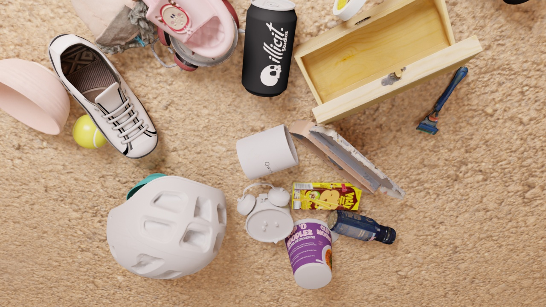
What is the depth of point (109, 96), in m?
0.620
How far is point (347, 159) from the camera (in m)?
0.719
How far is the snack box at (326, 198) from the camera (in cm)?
86.3
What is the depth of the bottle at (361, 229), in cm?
90.0
